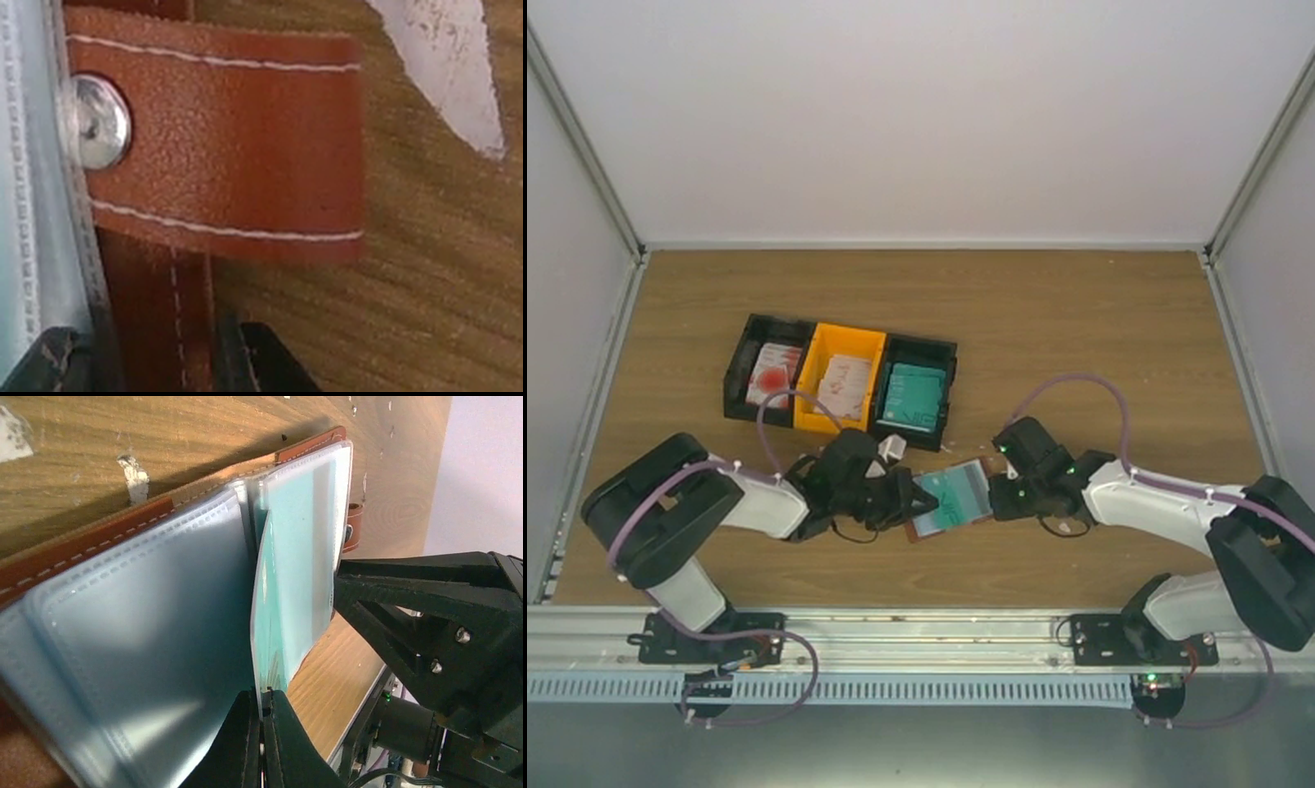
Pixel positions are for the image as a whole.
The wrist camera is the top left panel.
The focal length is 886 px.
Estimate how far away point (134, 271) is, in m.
0.091
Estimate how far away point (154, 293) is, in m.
0.091
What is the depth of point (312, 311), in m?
0.094
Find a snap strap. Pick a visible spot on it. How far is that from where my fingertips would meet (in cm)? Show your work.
Where the fingertips would meet: at (156, 376), depth: about 9.6 cm
Snap strap: at (230, 152), depth: about 8.2 cm
Forward = object depth - fingertip depth = 8.2 - 9.6 = -1.4 cm
Right of the fingertips: about 0.7 cm
Down from the fingertips: about -2.6 cm
Straight-line distance = sqrt(forward^2 + right^2 + down^2) = sqrt((-1.4)^2 + 0.7^2 + (-2.6)^2) = 3.0 cm
